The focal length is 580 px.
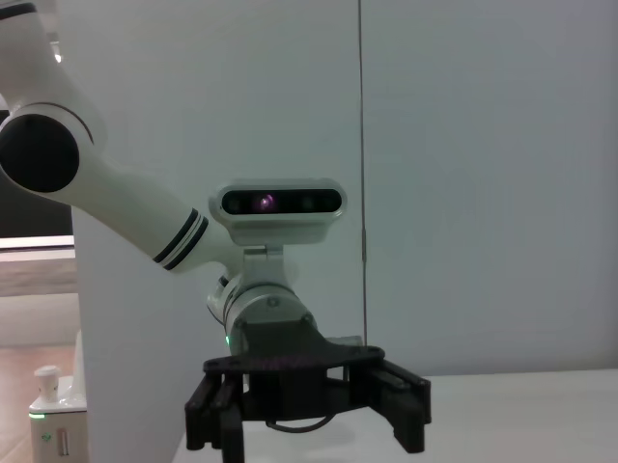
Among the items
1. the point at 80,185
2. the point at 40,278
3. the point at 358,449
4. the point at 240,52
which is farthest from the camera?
the point at 40,278

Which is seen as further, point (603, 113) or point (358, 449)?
point (603, 113)

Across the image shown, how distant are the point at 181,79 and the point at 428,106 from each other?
0.313 meters

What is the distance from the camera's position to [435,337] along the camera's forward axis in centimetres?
79.2

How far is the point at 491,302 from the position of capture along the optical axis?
78.8 centimetres

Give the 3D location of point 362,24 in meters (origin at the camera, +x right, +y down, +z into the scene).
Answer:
(0.058, -0.261, 0.732)

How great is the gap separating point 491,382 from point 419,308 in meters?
0.128

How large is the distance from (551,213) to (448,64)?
23.8 cm

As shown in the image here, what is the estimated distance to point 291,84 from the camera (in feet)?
2.416

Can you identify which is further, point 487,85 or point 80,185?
point 487,85

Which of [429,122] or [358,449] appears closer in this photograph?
[358,449]

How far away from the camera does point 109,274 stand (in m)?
0.766

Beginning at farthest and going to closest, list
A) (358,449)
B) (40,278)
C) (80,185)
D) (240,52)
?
(40,278) > (240,52) > (358,449) > (80,185)

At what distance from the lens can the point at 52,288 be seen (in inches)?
136.92

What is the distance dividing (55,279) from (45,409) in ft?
5.955

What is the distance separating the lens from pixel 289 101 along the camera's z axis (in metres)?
0.739

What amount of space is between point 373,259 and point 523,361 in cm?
24.9

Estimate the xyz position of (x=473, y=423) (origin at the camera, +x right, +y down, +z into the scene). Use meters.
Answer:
(0.172, 0.208, 0.644)

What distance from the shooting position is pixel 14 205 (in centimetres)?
351.1

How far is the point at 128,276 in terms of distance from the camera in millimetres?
767

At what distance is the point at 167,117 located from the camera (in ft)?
2.414

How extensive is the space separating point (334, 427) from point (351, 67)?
434 millimetres

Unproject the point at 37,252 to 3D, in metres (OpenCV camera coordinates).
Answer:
(-1.720, 0.113, 3.644)
